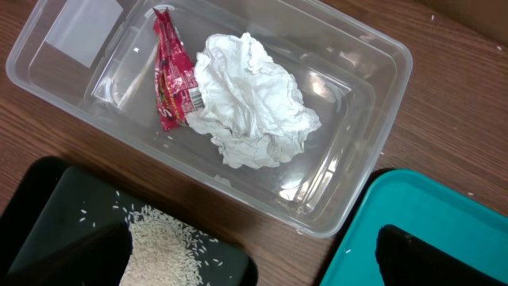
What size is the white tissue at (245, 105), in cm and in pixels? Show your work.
Physical size ≈ 16.4 cm
Edge pixels: (197, 53), (292, 157)
Size in the image = √((292 − 197)² + (157 − 53)²) = 141 px
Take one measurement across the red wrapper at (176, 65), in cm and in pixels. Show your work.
Physical size ≈ 4.3 cm
Edge pixels: (155, 71), (191, 62)
Size in the image = √((191 − 155)² + (71 − 62)²) = 37 px
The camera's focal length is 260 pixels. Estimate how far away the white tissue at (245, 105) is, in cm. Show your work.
Distance = focal length × physical size / size in the image = 260 × 16.4 / 141 = 30.2 cm
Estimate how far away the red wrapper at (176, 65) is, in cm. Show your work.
Distance = focal length × physical size / size in the image = 260 × 4.3 / 37 = 30.2 cm
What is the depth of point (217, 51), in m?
0.300
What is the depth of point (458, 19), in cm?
34.3
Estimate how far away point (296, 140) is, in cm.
30.3
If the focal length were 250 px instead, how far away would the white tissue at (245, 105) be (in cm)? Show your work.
Distance = focal length × physical size / size in the image = 250 × 16.4 / 141 = 29.1 cm
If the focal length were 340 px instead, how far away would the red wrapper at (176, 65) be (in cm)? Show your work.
Distance = focal length × physical size / size in the image = 340 × 4.3 / 37 = 39.5 cm
